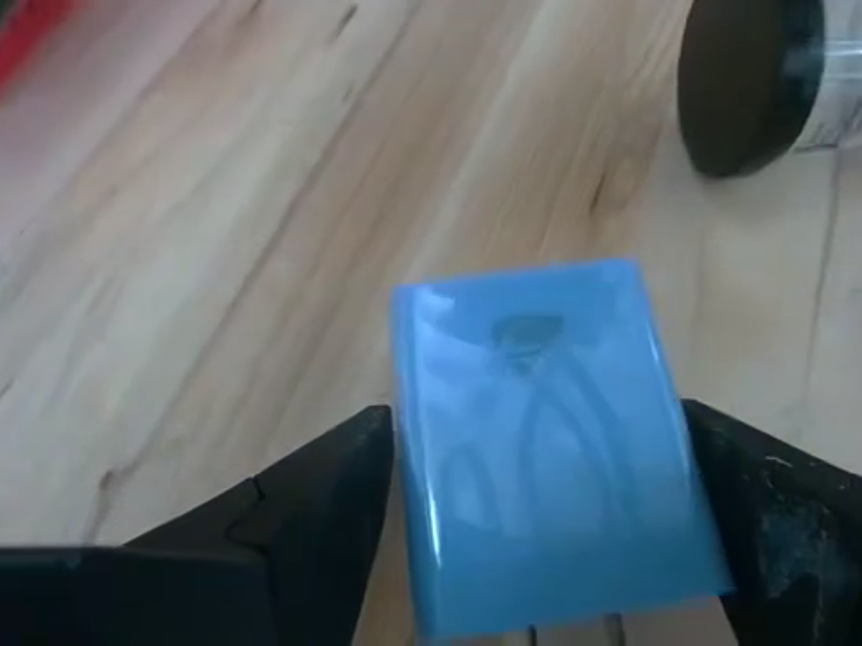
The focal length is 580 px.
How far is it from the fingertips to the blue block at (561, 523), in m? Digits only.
0.028
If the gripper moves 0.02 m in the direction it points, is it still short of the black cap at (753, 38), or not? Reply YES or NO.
YES
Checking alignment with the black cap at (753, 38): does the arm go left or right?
right
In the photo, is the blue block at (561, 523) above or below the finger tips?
below
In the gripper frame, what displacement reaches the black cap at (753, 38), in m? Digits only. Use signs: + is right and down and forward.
0.043, -0.070, 0.030
